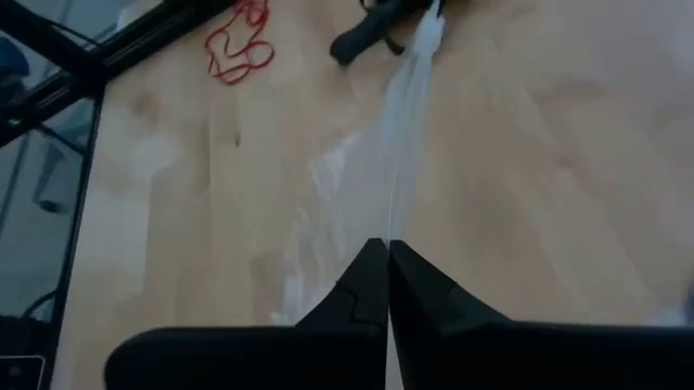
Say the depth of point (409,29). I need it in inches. The depth is 13.2 in.
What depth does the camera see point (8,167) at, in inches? Estimated at 83.5 in.
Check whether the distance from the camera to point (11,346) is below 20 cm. no
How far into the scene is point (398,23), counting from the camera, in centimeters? I'd say 34.4 cm.
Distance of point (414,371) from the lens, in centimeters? The depth is 7.3 cm.
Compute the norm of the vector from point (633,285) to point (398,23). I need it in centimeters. Roughly 28.8 cm in a straight line.
